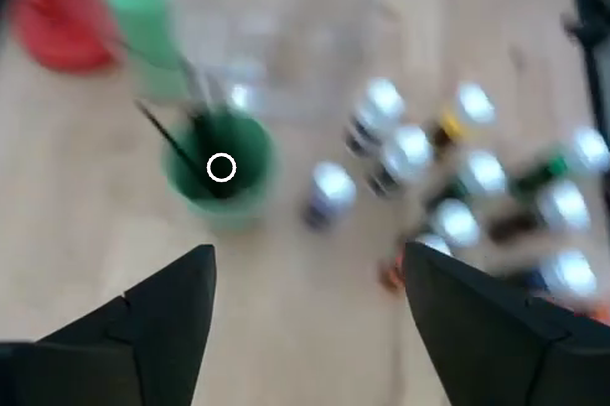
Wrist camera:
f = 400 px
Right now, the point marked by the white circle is 10.1 inches from the gripper tips.
